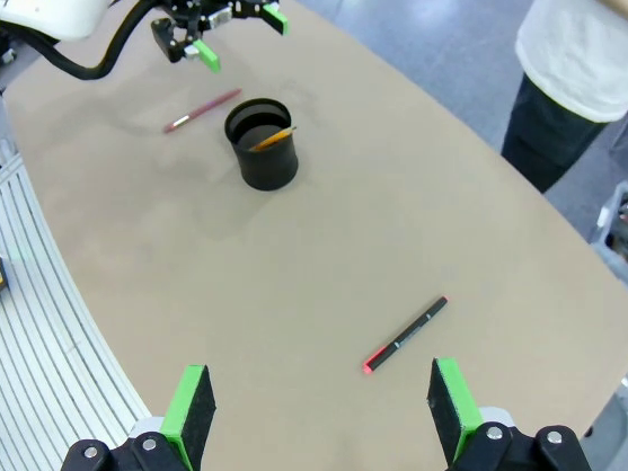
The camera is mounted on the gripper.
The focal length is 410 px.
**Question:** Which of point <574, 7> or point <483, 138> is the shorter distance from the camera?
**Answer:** point <574, 7>

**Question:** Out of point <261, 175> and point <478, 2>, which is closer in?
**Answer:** point <261, 175>

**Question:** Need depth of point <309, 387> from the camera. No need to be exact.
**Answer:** 46 centimetres

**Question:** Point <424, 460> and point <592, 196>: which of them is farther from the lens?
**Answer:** point <592, 196>

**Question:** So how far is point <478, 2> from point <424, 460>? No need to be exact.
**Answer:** 260 centimetres

